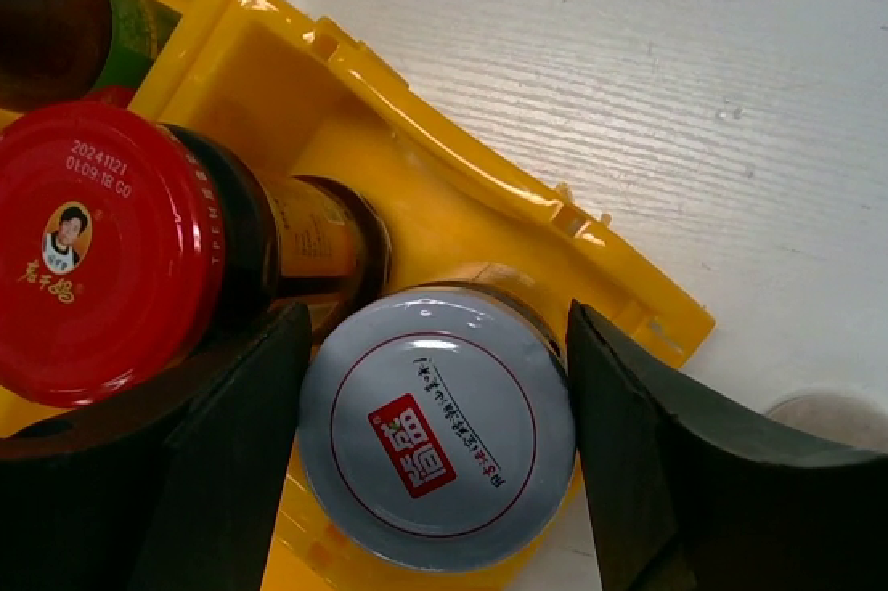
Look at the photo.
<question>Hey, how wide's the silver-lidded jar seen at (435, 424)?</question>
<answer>Roughly 5.6 centimeters.</answer>
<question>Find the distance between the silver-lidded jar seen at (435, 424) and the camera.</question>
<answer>Roughly 12.3 centimeters.</answer>
